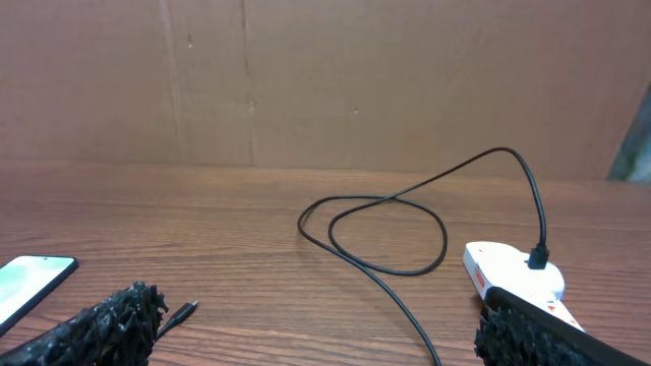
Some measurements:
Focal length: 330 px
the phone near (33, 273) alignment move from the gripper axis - Left by 12.5 inches, then down by 6.6 inches.
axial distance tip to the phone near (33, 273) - 8.2 inches.
